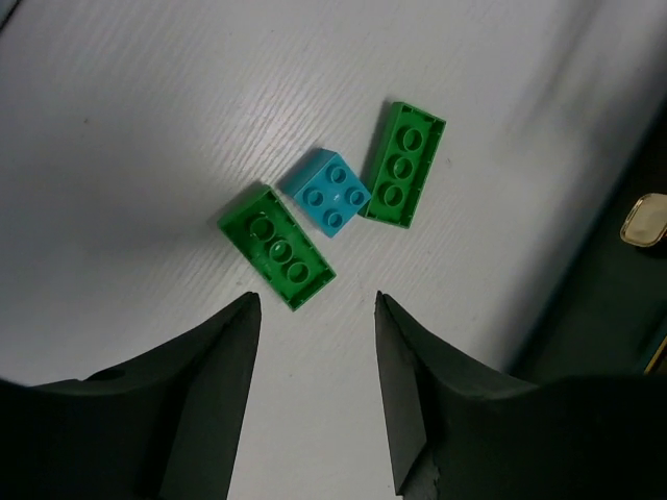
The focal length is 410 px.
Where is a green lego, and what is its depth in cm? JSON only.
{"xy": [263, 229], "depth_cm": 20.7}
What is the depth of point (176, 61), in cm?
17.4
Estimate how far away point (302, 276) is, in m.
0.225
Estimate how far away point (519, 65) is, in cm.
24.7
